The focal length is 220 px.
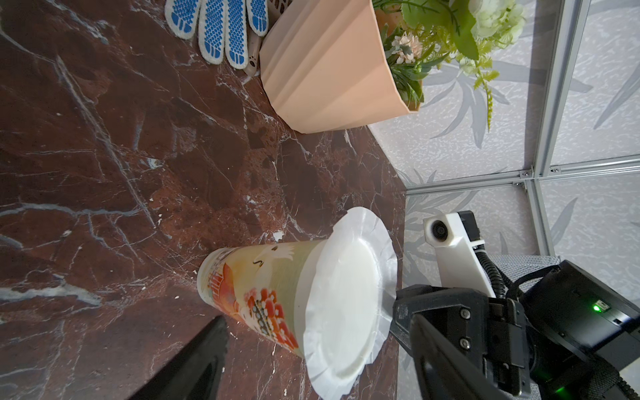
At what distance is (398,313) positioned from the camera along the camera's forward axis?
0.577ft

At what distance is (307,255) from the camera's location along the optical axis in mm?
151

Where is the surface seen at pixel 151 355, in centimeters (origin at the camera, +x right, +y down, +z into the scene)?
(-14.9, 13.1, 20.0)

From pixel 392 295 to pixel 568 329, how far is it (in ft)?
0.447

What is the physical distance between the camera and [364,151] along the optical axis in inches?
23.37

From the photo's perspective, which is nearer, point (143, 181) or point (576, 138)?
point (143, 181)

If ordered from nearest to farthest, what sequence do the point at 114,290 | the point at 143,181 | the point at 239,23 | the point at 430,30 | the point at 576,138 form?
1. the point at 114,290
2. the point at 143,181
3. the point at 430,30
4. the point at 239,23
5. the point at 576,138

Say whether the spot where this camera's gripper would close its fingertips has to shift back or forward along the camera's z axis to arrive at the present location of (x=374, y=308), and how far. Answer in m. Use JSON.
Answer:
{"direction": "forward", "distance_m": 0.085}

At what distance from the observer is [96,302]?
0.176 metres

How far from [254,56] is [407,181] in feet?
2.397

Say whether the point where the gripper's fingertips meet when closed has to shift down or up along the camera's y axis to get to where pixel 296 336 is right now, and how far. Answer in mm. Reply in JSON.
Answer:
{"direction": "down", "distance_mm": 27}

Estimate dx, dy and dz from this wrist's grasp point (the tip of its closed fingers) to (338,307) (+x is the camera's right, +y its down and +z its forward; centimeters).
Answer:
(1.2, 1.3, 4.4)

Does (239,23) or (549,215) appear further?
(549,215)

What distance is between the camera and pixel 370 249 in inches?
7.03

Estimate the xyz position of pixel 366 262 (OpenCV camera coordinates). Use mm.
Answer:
(37, 46, 175)

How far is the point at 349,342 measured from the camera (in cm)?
14.8

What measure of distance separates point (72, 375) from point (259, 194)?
0.217m

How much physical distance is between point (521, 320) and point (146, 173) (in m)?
0.340

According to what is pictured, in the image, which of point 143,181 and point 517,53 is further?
point 517,53

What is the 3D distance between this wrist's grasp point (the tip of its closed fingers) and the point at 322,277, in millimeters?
33

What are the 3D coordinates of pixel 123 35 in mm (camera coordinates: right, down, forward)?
(-178, -140, 205)

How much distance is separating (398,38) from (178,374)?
13.63 inches

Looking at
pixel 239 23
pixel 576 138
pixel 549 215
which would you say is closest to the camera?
pixel 239 23

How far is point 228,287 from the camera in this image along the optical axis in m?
0.191

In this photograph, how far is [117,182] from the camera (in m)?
0.192

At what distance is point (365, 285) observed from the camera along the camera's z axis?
17.1cm

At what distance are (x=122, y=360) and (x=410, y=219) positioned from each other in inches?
34.09
